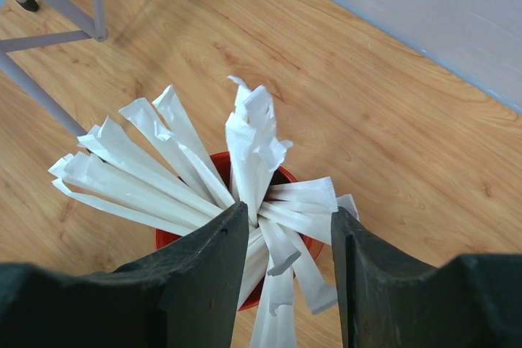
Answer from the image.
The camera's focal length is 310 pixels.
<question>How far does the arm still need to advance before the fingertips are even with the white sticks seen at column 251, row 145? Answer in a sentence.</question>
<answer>The along-axis distance from the fingertips to the white sticks seen at column 251, row 145 works out to 0.8 in.</answer>
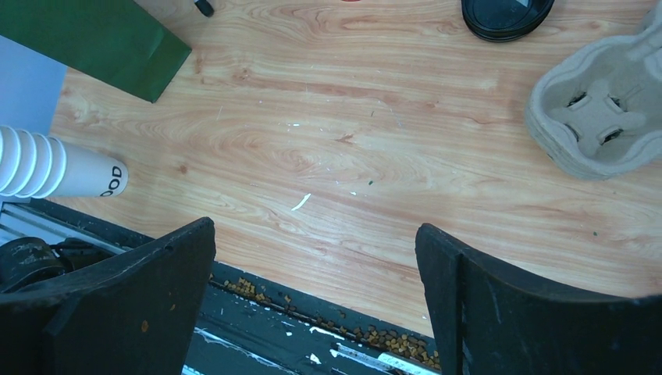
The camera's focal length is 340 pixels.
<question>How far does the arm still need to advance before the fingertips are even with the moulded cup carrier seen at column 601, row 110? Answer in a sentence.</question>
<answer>The along-axis distance from the fingertips to the moulded cup carrier seen at column 601, row 110 works out to 6.8 in.</answer>
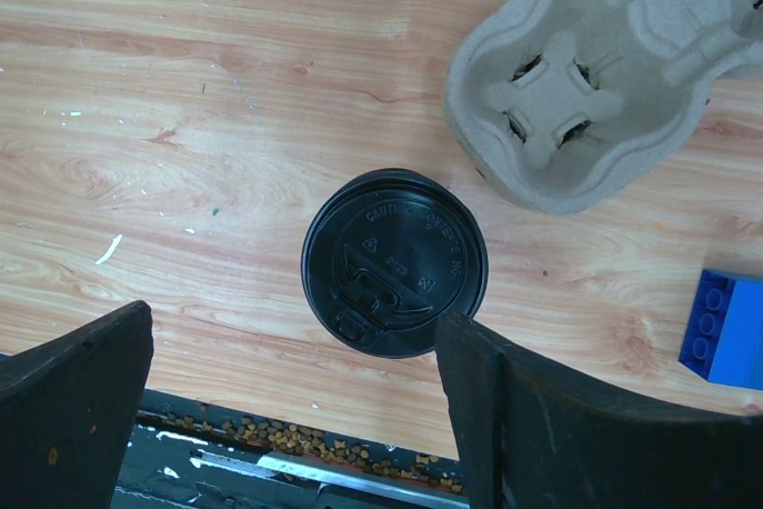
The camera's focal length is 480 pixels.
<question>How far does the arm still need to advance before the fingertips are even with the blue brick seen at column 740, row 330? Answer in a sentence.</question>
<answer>The along-axis distance from the fingertips to the blue brick seen at column 740, row 330 works out to 2.4 in.</answer>
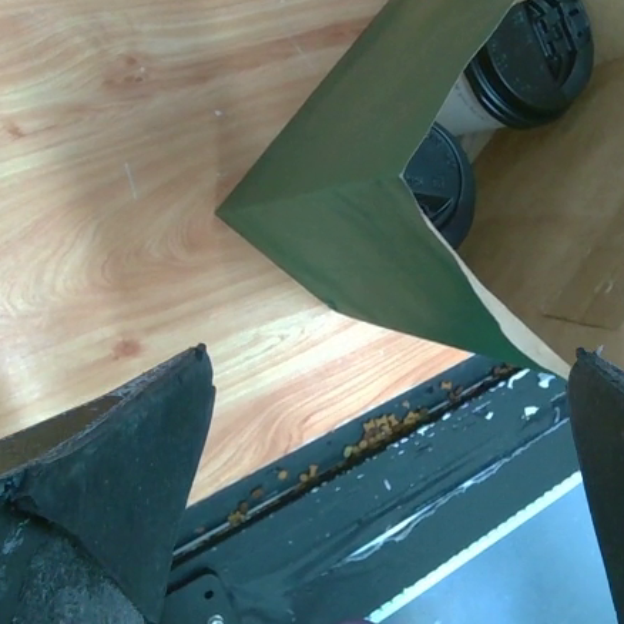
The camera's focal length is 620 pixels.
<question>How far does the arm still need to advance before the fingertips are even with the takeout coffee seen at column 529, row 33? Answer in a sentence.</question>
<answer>The along-axis distance from the fingertips to the takeout coffee seen at column 529, row 33 works out to 9.4 in.</answer>
